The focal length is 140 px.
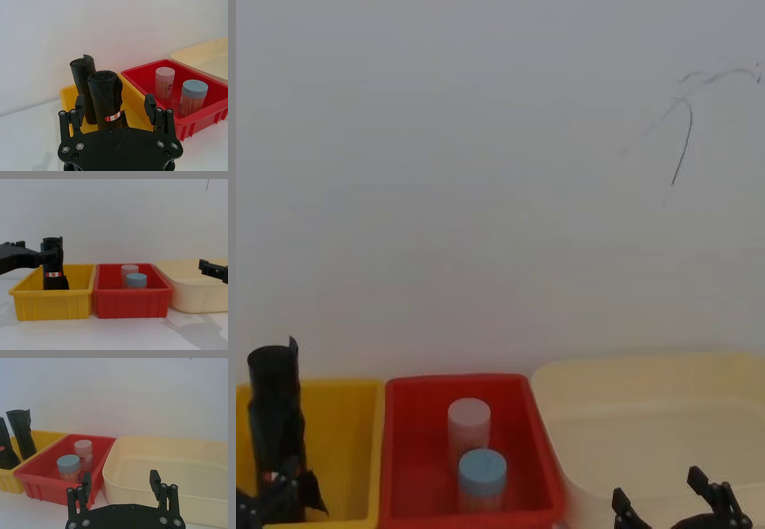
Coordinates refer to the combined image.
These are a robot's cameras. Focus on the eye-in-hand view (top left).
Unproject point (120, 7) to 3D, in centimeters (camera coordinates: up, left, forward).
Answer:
(23.3, -2.0, 41.3)

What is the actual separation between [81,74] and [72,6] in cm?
20.3

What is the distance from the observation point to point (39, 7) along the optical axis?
32.9 centimetres

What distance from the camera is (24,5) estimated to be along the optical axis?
317 mm

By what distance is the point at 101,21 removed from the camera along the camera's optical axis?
0.406 metres

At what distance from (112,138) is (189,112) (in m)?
0.282

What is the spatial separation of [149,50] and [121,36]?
135 millimetres

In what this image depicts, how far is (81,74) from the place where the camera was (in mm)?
282

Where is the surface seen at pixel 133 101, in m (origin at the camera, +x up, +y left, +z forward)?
(-0.041, -0.052, 0.370)

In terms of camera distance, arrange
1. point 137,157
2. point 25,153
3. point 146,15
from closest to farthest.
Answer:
point 137,157 < point 25,153 < point 146,15

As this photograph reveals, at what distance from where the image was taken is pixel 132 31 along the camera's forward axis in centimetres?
46.4

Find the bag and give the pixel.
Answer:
(103,88)

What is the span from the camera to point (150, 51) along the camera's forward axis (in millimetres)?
533

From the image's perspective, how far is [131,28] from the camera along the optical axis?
45.8cm

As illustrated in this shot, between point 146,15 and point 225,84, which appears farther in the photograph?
point 146,15

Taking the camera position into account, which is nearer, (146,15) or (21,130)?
(21,130)

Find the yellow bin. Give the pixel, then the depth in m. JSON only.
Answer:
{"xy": [133, 107], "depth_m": 0.377}

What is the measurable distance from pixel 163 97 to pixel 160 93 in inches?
0.65

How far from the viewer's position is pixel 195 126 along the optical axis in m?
0.298
